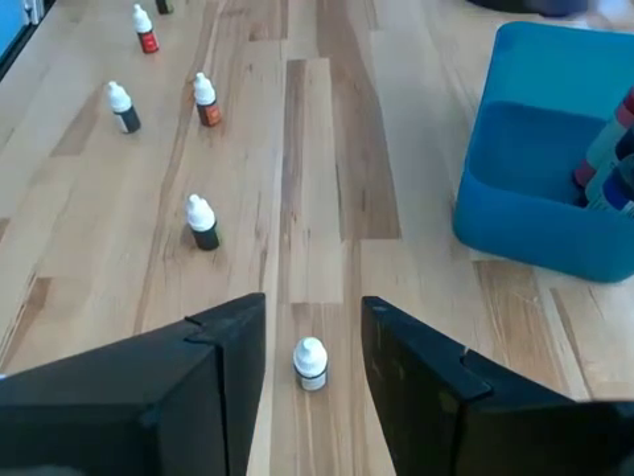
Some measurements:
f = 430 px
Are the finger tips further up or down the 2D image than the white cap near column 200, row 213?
Down.

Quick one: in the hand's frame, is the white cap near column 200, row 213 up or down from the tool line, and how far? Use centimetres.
Down: 2.8 cm.

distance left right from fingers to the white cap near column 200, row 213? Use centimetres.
Left: 6.2 cm.

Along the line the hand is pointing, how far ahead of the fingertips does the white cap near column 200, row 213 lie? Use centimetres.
17.7 cm.

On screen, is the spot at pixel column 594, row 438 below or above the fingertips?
Below.

